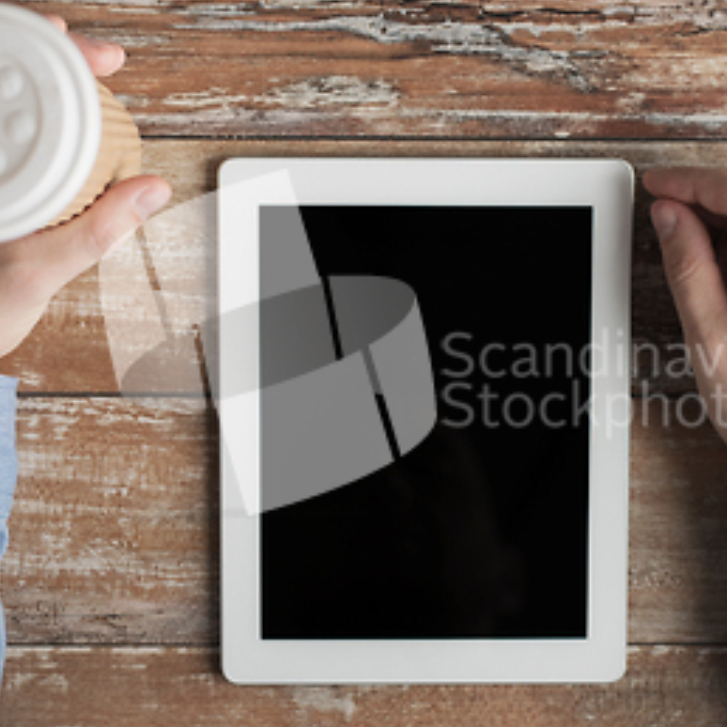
Q1. Can the hand, opened 10 in, get around the tablet computer @ <421, 418>?
A1. Yes.

Q2. how wide would u say the black tablet screen @ <480, 449> is
A2. Close to 6.1 in.

